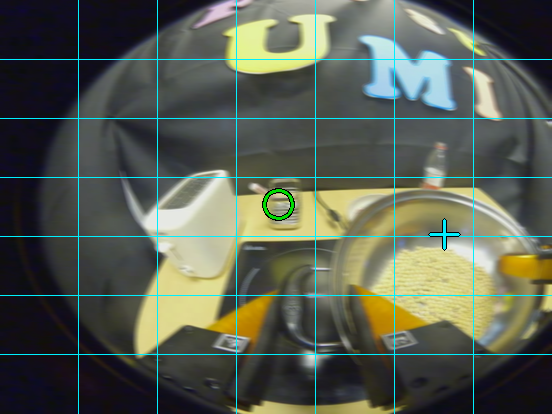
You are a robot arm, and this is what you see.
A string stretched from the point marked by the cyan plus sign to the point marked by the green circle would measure 39 cm.
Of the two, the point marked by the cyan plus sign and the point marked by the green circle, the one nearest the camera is the point marked by the cyan plus sign.
